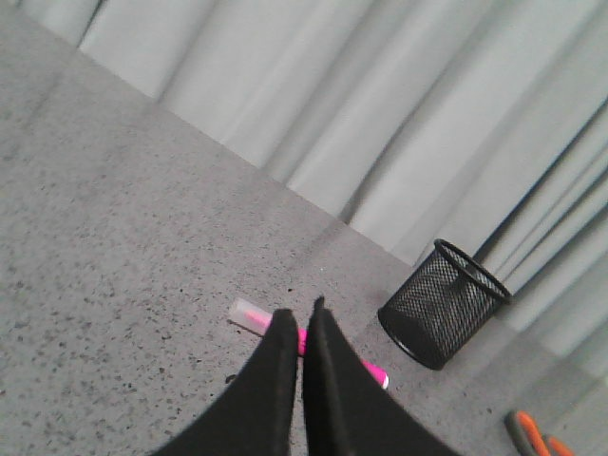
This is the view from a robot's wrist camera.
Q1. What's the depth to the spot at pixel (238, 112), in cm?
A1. Roughly 61.2 centimetres.

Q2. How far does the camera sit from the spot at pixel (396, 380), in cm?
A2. Estimated at 38.4 centimetres.

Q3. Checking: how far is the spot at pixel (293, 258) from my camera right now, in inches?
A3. Estimated at 18.0 inches.

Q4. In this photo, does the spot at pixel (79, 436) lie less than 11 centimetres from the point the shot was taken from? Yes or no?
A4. No.

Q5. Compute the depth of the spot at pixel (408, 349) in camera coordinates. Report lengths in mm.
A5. Approximately 436 millimetres.

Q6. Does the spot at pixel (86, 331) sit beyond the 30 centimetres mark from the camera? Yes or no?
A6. No.

